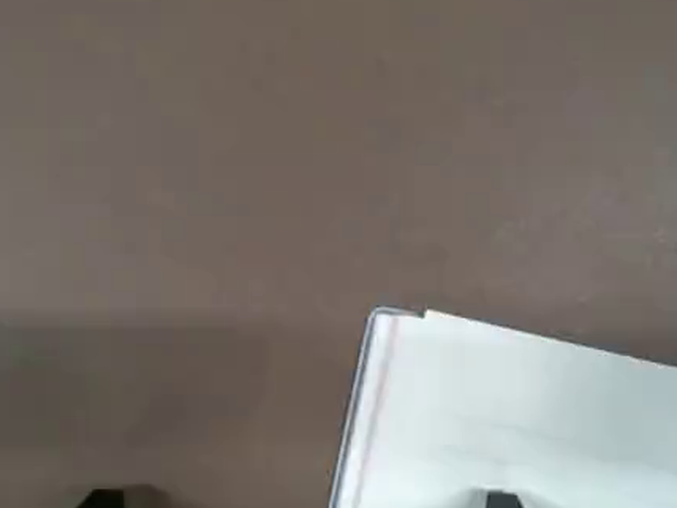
Q: What's the range from the camera to the spot at <503, 211>? In centimetres, please. Tell me briefly.
A: Approximately 15.2 centimeters.
Q: I want to know how far the spot at <377, 453> is from the camera. In centimetres, please. Tell me briefly.
A: Around 14.1 centimeters.
Q: What's the z-distance of the spot at <165, 127> from the camera? In centimetres, please. Tell me briefly.
A: Approximately 15.6 centimeters.
Q: What distance is the spot at <657, 56> from the camera at? In centimetres, please. Tell me briefly.
A: Somewhere near 15.4 centimeters.
Q: Depth estimate for the spot at <581, 231>, please. In centimetres, please. Tell me briefly.
A: Approximately 15.1 centimeters.
Q: Give the depth of the spot at <111, 252> relative to the camera. In centimetres, please. Tell me briefly.
A: Roughly 15.3 centimeters.
Q: does the spot at <440, 84> sit further than 30 centimeters away from the lens
Return a boolean.
A: false
